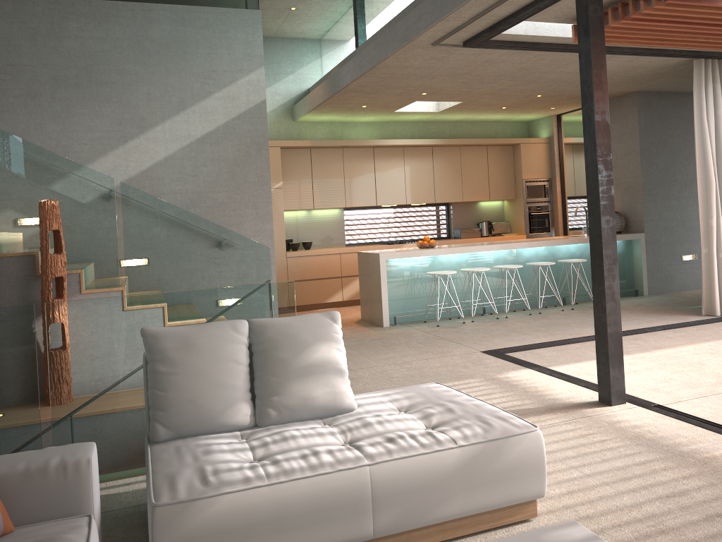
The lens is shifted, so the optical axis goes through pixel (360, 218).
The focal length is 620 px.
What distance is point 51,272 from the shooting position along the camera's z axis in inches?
193

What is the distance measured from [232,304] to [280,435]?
1.06 m

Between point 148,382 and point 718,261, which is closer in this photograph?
point 148,382

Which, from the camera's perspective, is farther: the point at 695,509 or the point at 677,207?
the point at 677,207

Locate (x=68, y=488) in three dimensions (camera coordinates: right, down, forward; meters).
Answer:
(-0.97, 0.89, 2.05)

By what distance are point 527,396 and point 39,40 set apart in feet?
18.9

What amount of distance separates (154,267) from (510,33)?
3837 millimetres

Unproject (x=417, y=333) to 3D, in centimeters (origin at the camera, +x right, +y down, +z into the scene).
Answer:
(64, 130, 706)

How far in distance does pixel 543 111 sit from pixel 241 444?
890 cm

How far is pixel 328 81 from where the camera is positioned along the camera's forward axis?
815cm

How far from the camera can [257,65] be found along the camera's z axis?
7118mm

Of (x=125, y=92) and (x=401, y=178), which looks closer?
(x=125, y=92)

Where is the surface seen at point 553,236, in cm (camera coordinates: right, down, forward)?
(337, 30, 1090)

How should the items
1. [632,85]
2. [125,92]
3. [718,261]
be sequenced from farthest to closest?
[632,85] > [718,261] > [125,92]

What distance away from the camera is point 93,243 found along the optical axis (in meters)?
5.27

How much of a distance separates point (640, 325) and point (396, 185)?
4512mm

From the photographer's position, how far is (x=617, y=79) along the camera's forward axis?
318 inches

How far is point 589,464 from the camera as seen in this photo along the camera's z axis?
3.19 m

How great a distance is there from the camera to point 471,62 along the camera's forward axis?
6741 millimetres

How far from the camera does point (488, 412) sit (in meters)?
2.84

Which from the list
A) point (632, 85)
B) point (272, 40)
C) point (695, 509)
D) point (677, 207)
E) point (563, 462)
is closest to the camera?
point (695, 509)

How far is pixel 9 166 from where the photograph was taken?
16.6 feet

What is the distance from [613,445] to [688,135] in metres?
7.28
